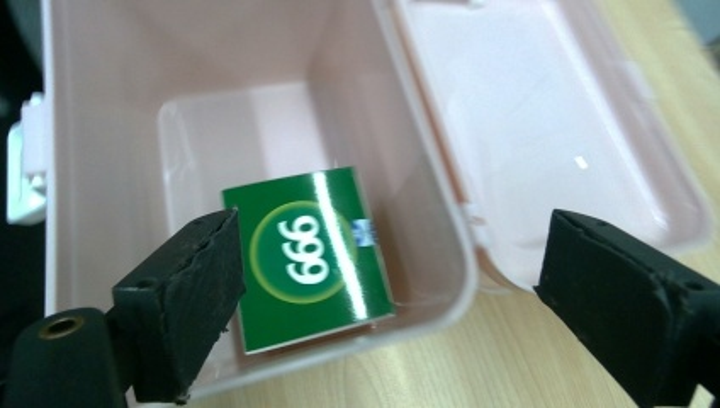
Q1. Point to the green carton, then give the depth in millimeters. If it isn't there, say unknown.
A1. (309, 255), 208 millimeters

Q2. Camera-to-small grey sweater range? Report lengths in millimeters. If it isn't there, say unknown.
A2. unknown

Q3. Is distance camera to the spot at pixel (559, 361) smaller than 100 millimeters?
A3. no

